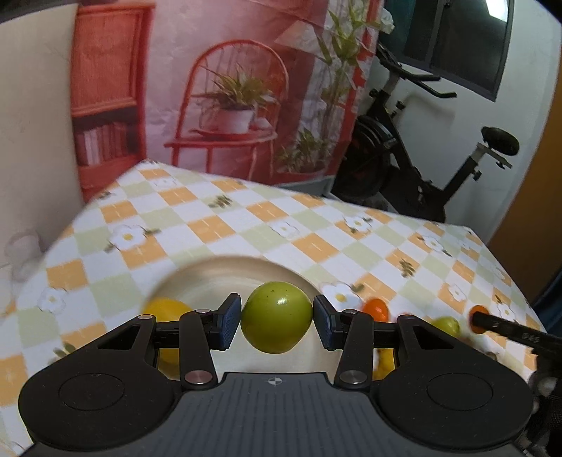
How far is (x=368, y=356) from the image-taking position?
6.9cm

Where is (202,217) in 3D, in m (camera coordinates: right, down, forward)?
(-0.115, -0.032, 0.403)

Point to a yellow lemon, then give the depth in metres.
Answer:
(165,311), 0.194 metres

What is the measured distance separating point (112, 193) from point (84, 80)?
1.193 feet

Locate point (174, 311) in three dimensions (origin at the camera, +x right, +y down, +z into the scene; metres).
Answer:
(-0.082, 0.060, 0.197)

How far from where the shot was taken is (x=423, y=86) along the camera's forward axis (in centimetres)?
113.8

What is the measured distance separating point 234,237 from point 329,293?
0.509 feet

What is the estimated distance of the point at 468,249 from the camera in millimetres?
503

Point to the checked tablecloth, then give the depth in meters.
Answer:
(316, 225), 0.449 meters

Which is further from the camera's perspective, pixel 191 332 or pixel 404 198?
pixel 404 198

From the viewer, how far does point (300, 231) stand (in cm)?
42.5

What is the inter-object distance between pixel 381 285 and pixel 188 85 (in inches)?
28.46

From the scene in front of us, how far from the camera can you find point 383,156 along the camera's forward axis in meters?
1.279

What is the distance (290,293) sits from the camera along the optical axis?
0.496ft

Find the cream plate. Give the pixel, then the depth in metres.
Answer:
(225, 272), 0.299 metres

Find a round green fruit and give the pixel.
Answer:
[276, 317]

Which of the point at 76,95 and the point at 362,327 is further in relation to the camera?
the point at 76,95

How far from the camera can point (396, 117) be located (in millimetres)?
1415

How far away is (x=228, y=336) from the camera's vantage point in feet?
0.356

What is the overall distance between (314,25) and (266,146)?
0.541m
